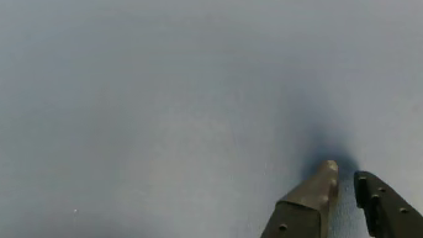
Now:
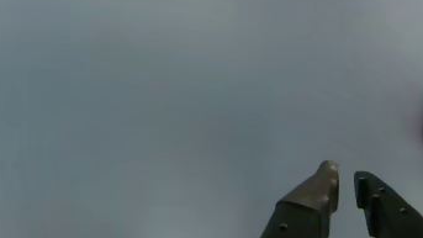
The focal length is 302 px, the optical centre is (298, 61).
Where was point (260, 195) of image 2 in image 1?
[320, 85]
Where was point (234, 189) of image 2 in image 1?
[280, 74]
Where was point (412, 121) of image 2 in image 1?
out of view
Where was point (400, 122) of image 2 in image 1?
out of view
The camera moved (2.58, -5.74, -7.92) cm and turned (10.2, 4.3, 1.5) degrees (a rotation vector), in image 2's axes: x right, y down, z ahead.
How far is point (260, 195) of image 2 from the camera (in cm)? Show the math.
Same point in image 1: (320, 85)
Lens distortion: small
With the camera's turn undone = (320, 85) rotated by (-10.2, -4.3, -1.5) degrees = (299, 140)
Parallax in y = 140 - 195 = -55 px
Pixels from centre = 140 - 61 = 79 px
Depth = (focal length * move down - pixels from centre * move ahead) / parallax = (302 * (-5.74) - 79 * (-7.92)) / (-55) = (-1733.48 - (-625.68)) / (-55) = -1107.8 / (-55) = 20.1 cm
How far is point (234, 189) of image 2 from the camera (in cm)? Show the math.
Same point in image 1: (280, 74)
Lens distortion: small
With the camera's turn undone = (280, 74) rotated by (-10.2, -4.3, -1.5) degrees = (257, 130)
Parallax in y = 130 - 189 = -59 px
Pixels from centre = 130 - 61 = 69 px
Depth = (focal length * move down - pixels from centre * move ahead) / parallax = (302 * (-5.74) - 69 * (-7.92)) / (-59) = (-1733.48 - (-546.48)) / (-59) = -1187 / (-59) = 20.1 cm
